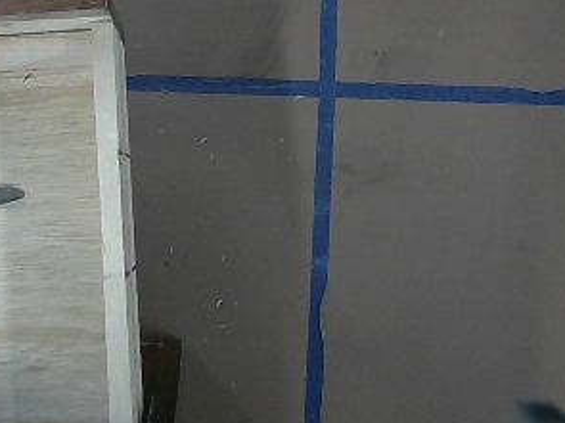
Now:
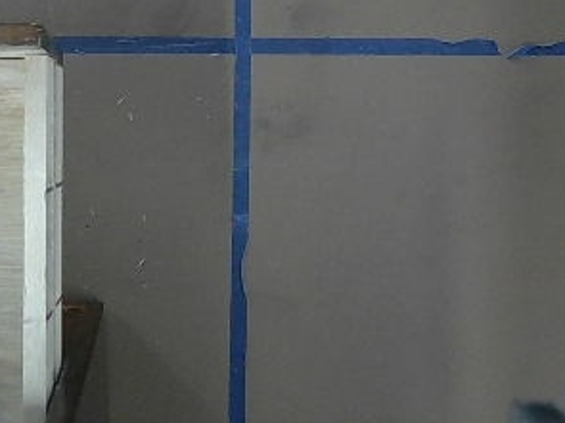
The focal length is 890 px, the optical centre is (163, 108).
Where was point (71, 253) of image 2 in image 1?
[150, 290]
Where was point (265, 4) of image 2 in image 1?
[351, 49]
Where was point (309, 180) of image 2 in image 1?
[391, 226]
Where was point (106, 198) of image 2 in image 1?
[186, 236]
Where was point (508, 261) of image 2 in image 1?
out of view
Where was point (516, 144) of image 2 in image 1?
out of view
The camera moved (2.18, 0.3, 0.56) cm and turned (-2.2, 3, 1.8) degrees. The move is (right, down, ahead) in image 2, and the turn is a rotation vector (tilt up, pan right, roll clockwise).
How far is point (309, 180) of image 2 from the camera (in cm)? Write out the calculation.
Match in image 1: (391, 226)
Lens distortion: small
Without the rotation = (391, 226) rotated by (2.2, -3, -1.8) degrees = (344, 184)
Shift in x = 344 − 309 = 35 px
Pixels from centre = 344 − 163 = 181 px
Depth = (focal length × move right − pixels from centre × move ahead) ÷ shift = (890 × 2.18 − 181 × 0.56) ÷ 35 = (1940.2 − 101.36) ÷ 35 = 1838.84 ÷ 35 = 52.5 cm
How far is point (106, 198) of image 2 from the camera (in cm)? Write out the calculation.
Match in image 1: (186, 236)
Lens distortion: small
Without the rotation = (186, 236) rotated by (2.2, -3, -1.8) degrees = (143, 201)
Shift in x = 143 − 106 = 37 px
Pixels from centre = 143 − 163 = -20 px
Depth = (focal length × move right − pixels from centre × move ahead) ÷ shift = (890 × 2.18 − (-20) × 0.56) ÷ 37 = (1940.2 − (-11.2)) ÷ 37 = 1951.4 ÷ 37 = 52.7 cm
